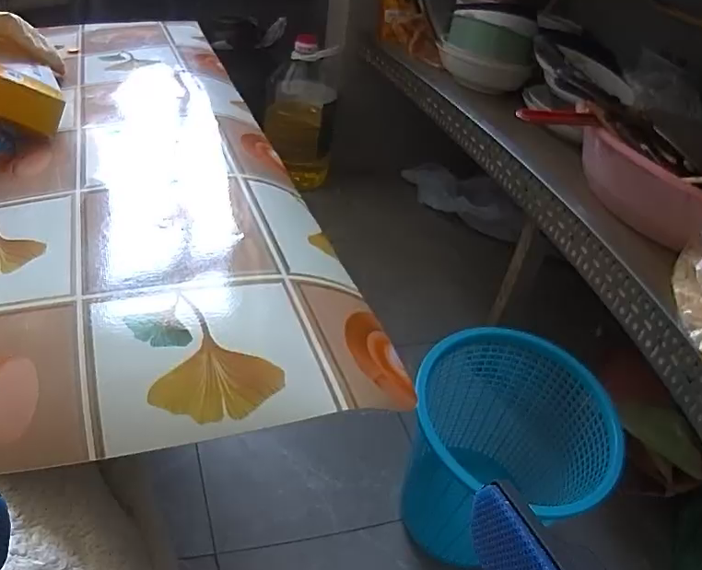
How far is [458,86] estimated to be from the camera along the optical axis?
36.16 inches

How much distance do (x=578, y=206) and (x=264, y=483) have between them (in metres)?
0.517

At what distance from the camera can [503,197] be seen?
4.000 feet

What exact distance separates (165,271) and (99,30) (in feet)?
1.602

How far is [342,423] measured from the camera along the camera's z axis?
78.1 cm

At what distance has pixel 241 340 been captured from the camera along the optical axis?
0.744ft

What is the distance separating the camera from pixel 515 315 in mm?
841

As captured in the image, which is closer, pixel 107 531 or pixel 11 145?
pixel 107 531

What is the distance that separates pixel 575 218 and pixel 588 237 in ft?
0.096

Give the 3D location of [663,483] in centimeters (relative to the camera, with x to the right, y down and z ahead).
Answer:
(45.3, 26.0, 67.5)

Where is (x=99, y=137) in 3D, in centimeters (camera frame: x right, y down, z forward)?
(-16.9, -10.5, 35.4)

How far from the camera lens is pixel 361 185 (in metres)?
1.322

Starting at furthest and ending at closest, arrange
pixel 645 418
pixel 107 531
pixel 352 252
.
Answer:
pixel 352 252 > pixel 645 418 > pixel 107 531

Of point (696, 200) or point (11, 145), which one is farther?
point (696, 200)

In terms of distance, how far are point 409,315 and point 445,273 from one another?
16.0 centimetres

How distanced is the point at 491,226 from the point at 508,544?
1165 mm

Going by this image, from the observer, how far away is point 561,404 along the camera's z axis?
0.663 metres

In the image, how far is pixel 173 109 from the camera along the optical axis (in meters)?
0.405

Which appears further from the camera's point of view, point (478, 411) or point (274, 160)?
point (478, 411)

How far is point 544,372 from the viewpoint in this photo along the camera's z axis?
67.2cm

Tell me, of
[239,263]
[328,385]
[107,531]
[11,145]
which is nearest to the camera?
[107,531]

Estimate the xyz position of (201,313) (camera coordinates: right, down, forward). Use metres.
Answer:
(-0.063, 0.012, 0.234)

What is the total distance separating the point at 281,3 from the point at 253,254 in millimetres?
1477
